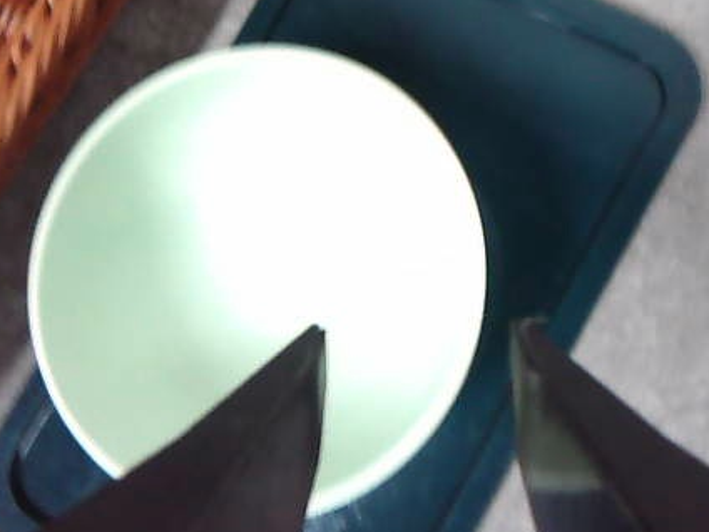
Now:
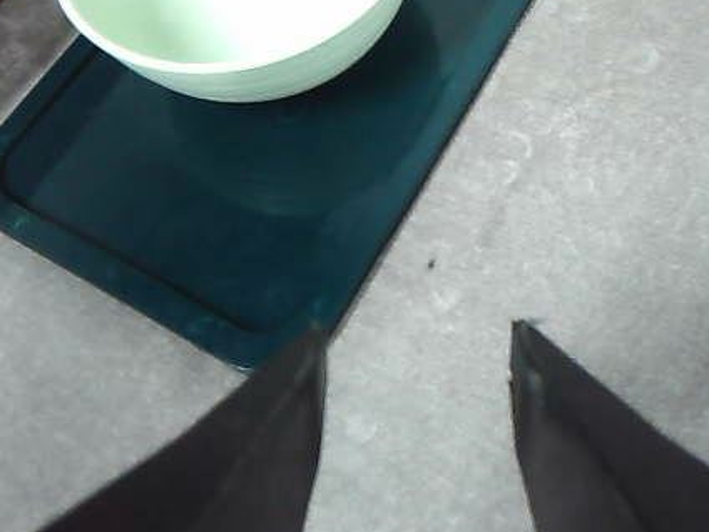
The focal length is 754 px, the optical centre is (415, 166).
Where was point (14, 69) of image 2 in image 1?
[11, 322]
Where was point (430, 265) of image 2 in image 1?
out of view
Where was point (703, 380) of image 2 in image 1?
out of view
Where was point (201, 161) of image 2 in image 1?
hidden
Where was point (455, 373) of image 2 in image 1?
out of view
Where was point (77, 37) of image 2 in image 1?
hidden
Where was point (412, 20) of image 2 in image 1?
hidden
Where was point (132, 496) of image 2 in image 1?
on the gripper
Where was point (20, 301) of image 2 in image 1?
out of view
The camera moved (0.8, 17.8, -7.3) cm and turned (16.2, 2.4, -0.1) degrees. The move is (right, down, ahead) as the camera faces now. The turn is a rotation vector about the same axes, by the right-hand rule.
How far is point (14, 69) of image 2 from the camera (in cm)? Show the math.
In image 1: (11, 322)
Lens distortion: small
Without the rotation = (11, 322) rotated by (-16.2, -2.4, 0.1) degrees = (-79, 572)
Parallax in y = 572 - 69 = 503 px
Pixels from centre = 572 - 166 = 406 px
Depth = (focal length · move down - pixels from centre · move ahead) / parallax = (754 · 17.8 - 406 · (-7.3)) / 503 = (13421.2 - (-2963.8)) / 503 = 16385 / 503 = 32.6 cm
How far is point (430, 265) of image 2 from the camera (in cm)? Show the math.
In image 1: out of view, so can't triangulate
Depth by eye ≈ 27.0 cm
